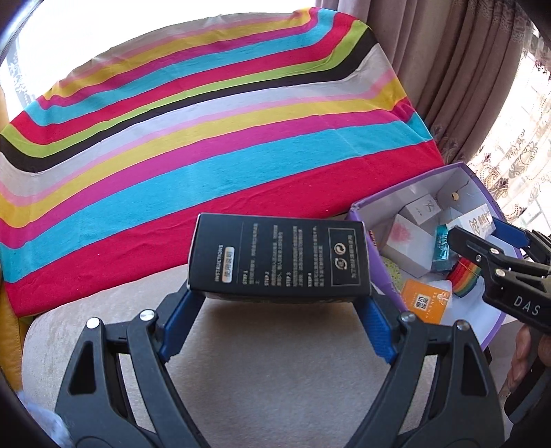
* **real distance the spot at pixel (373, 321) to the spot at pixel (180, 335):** 8.5 cm
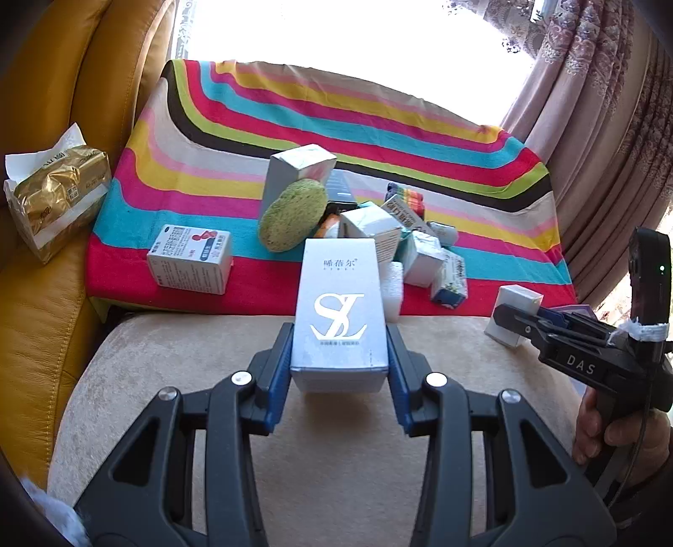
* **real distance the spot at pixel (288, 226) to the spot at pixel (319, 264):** 9.8 cm
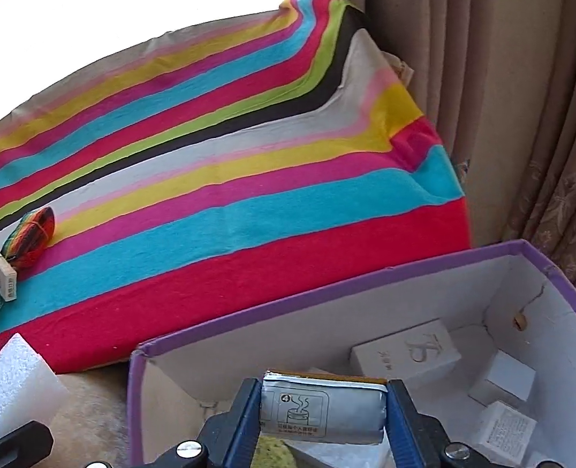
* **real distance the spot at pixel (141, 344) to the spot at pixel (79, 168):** 42.1 cm
